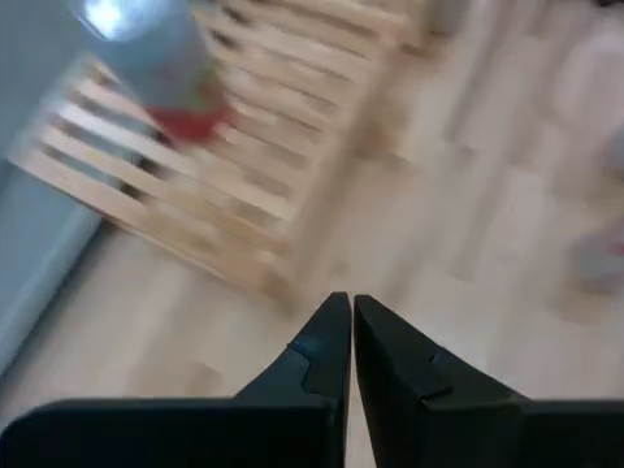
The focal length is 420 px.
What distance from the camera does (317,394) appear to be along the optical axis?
0.192ft

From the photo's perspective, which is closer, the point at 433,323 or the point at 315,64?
the point at 315,64

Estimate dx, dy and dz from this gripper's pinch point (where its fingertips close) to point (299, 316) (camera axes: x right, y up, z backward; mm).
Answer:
(-24, -71, -356)

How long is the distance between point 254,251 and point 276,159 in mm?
77

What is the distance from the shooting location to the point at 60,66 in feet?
5.542

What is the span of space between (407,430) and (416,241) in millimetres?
427

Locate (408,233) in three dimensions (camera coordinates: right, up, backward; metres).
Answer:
(0.111, 0.001, -0.482)

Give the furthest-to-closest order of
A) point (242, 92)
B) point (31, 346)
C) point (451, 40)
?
point (451, 40) > point (31, 346) > point (242, 92)

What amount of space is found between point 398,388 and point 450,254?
1.401ft

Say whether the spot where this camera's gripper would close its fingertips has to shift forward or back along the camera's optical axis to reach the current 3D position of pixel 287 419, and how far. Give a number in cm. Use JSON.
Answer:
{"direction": "back", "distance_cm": 7.5}

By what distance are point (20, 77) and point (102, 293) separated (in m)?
1.673

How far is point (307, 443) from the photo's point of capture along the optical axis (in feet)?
0.115

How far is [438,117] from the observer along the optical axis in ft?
1.713

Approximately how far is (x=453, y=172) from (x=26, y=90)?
182.3cm

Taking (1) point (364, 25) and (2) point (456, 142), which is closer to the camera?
(1) point (364, 25)

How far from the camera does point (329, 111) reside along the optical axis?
34.7 cm

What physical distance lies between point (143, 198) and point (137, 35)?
0.170m

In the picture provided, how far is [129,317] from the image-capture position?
19.01 inches

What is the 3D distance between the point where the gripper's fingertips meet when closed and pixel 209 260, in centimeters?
22.6

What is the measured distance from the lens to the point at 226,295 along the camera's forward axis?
0.480 meters

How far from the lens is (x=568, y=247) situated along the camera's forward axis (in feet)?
1.504

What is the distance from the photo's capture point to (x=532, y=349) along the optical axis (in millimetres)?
431

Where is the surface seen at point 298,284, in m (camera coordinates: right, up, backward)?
(-0.015, -0.057, -0.477)

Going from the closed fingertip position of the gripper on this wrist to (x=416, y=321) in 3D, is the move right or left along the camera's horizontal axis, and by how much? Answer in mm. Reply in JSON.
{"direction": "right", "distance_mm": 102}

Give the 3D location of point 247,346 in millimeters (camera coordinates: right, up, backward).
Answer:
(-71, -124, -461)

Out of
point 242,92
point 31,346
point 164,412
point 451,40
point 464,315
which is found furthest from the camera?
point 451,40

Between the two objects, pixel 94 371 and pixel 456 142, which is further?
pixel 456 142
